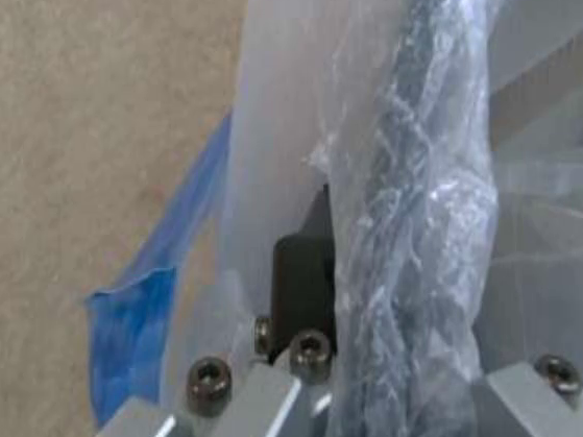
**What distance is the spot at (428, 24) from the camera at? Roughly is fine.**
4 in

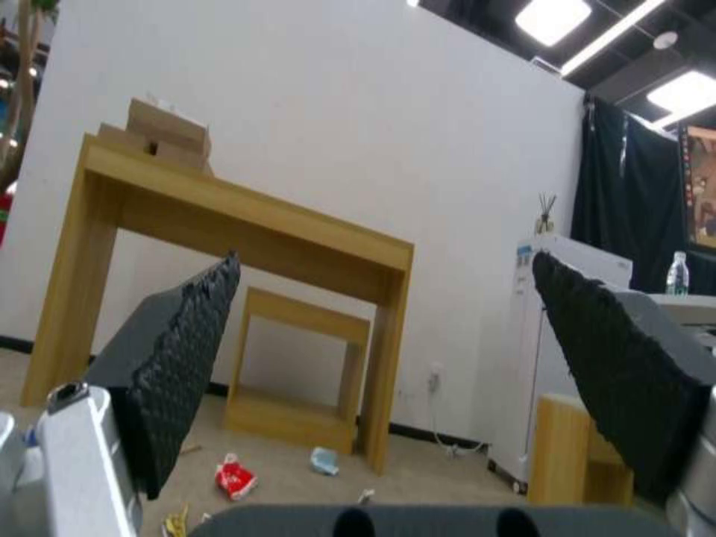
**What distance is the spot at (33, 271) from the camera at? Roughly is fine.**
70 in

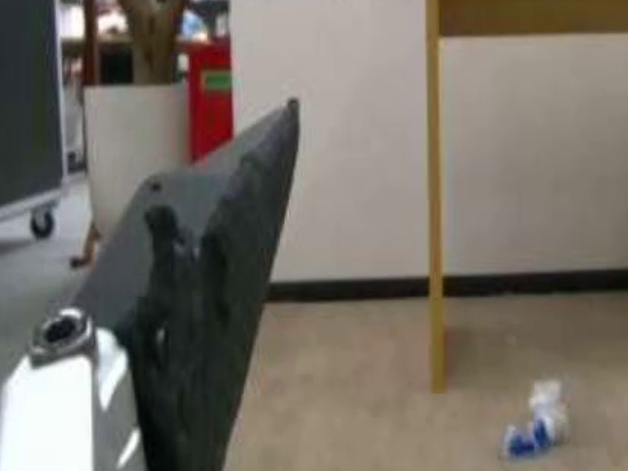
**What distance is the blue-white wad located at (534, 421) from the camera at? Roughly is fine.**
47 in

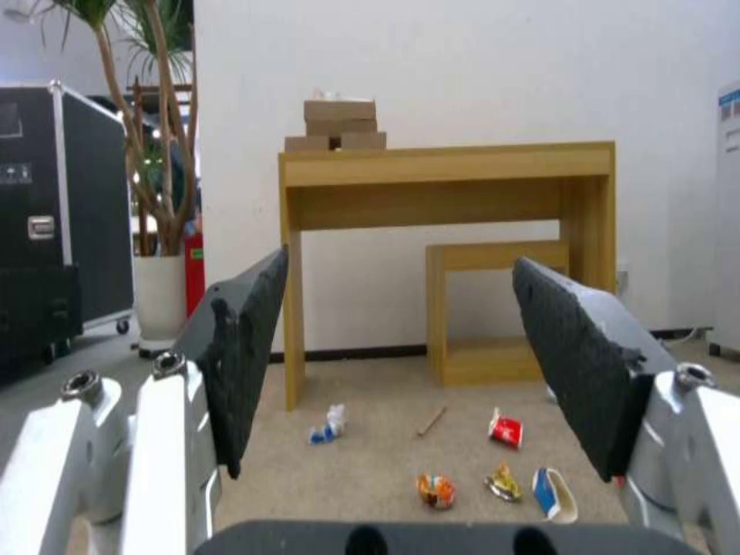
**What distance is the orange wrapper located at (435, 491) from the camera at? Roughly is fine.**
35 in

